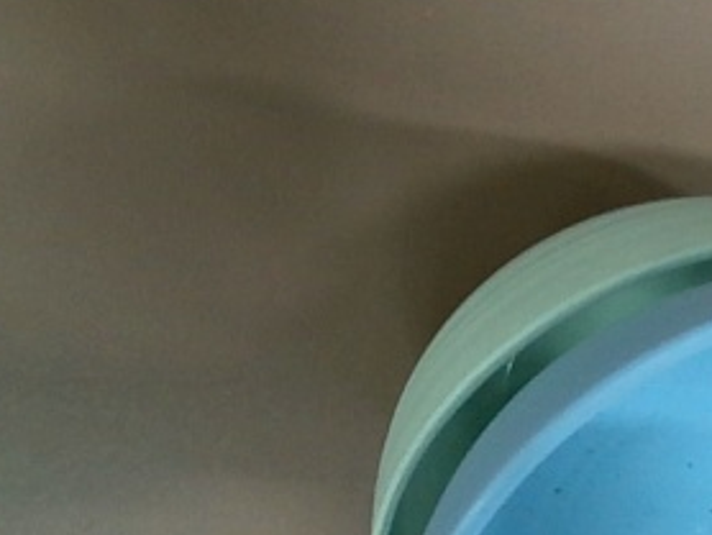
**Question:** Point to the green bowl.
**Answer:** (521, 341)

**Question:** Point (280, 277) is how far from the camera, in m? Number only.
**Answer:** 0.215

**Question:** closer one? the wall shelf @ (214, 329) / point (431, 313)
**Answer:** not visible

